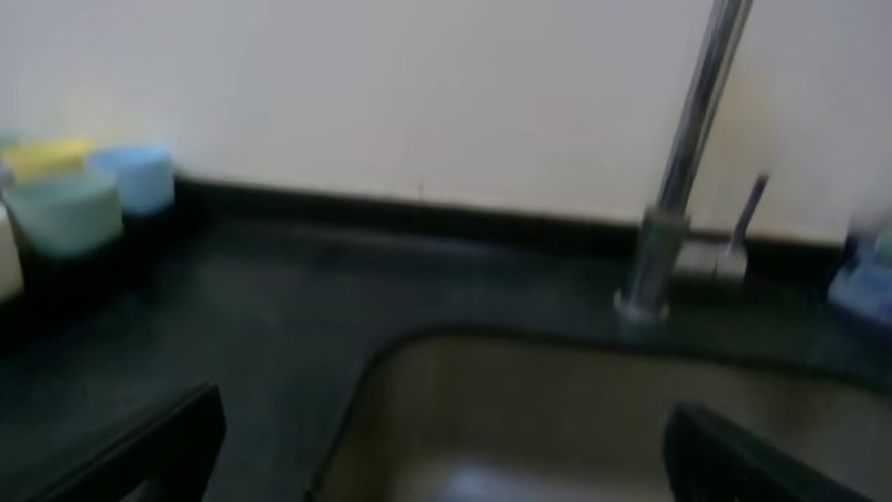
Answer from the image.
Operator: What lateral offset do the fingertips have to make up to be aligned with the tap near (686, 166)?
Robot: 7.1 inches right, more or less.
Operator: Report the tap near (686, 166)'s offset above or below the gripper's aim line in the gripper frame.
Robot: Move the gripper 1.1 inches down.
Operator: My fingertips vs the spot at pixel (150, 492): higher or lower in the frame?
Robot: The fingertips are higher in the frame.
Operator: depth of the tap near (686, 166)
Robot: I'd say 13.6 inches.
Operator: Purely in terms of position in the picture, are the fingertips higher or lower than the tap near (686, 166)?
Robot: The fingertips are lower in the picture.
